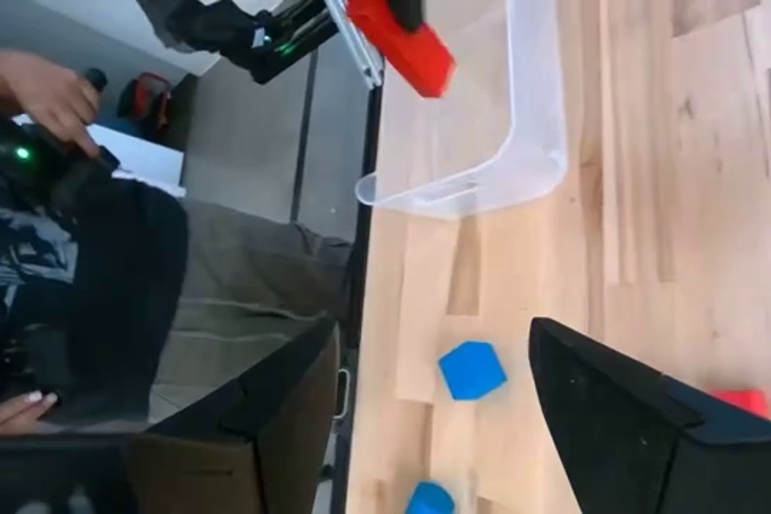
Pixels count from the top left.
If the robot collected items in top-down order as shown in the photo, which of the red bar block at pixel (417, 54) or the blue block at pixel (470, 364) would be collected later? The blue block
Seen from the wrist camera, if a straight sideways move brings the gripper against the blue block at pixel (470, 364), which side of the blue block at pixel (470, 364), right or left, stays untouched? Right
